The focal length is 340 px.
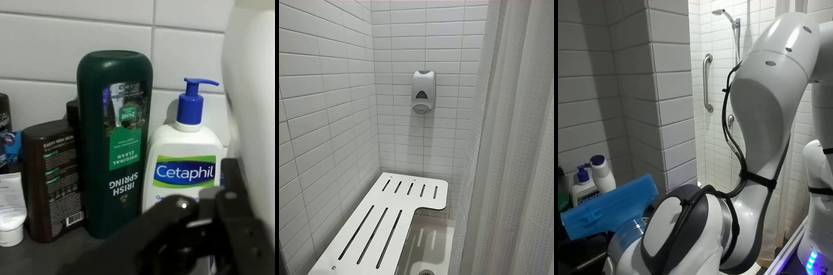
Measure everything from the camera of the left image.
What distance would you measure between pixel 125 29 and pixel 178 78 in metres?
0.085

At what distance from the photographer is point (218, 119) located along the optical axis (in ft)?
1.450

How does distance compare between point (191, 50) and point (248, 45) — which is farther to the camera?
point (191, 50)

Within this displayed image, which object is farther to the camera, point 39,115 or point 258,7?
point 39,115

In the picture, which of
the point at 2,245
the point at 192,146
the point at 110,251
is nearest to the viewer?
the point at 110,251

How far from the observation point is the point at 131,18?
404mm

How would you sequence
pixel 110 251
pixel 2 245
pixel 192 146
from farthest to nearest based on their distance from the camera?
pixel 2 245, pixel 192 146, pixel 110 251

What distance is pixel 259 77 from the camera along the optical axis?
0.101 meters

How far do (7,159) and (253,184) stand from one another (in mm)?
374

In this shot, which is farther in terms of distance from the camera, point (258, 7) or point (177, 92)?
point (177, 92)

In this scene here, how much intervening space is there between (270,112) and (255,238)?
0.039m

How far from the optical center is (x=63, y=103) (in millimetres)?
445

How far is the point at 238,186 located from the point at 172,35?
31.1 centimetres

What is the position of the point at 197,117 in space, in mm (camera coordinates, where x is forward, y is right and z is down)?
(398, 71, -24)

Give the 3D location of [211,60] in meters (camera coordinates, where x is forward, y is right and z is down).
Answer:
(0.417, 0.092, -0.096)

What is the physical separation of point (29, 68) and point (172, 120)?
0.597ft

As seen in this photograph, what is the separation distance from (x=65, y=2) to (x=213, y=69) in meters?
0.187

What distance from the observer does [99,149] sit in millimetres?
385

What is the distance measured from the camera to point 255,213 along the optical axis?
113mm

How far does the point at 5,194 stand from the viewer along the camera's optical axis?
0.412 metres

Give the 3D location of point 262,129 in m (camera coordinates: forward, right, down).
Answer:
(0.105, 0.040, -0.003)

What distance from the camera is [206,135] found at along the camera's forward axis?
406mm

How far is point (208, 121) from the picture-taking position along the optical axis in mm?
445
